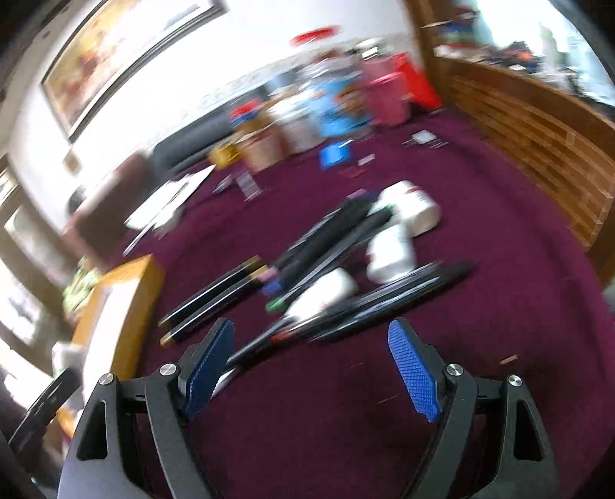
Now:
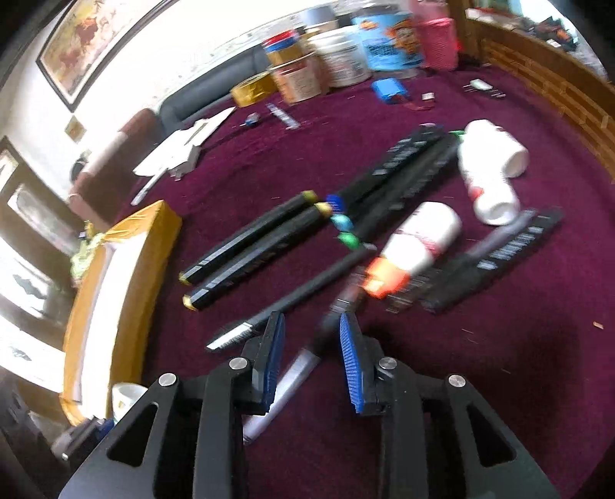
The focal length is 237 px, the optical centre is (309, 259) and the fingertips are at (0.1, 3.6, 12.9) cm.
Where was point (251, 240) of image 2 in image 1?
[211, 296]
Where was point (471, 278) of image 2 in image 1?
[347, 326]
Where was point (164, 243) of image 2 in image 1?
[150, 293]
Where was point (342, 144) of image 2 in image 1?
[286, 214]
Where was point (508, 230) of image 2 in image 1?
[391, 287]
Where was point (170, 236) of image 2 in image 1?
[155, 287]
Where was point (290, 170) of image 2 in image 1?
[248, 236]
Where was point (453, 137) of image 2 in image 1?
[364, 206]
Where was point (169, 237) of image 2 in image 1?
[154, 288]
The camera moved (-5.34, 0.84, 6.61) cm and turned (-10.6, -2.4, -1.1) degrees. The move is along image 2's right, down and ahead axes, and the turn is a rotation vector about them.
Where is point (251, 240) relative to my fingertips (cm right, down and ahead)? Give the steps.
Match in image 1: (211, 296)
Lens distortion: too large to triangulate
Estimated depth ≈ 19.4 cm
Right of the camera ≈ -4.9 cm
Down from the camera ≈ -1.6 cm
From the fingertips = (right, down, depth) − fingertips = (-4.9, -1.6, 19.4) − (0.1, 3.6, 12.9) = (-5.0, -5.2, 6.5) cm
Would closing now pinch that exact spot? no
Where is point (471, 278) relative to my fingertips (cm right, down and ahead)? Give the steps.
Match in image 1: (347, 326)
Lens distortion: too large to triangulate
Estimated depth ≈ 11.2 cm
Right of the camera ≈ 9.3 cm
Down from the camera ≈ 1.1 cm
From the fingertips = (right, down, depth) − fingertips = (9.3, 1.1, 11.2) − (0.1, 3.6, 12.9) = (9.2, -2.5, -1.7) cm
Would closing now pinch that exact spot? no
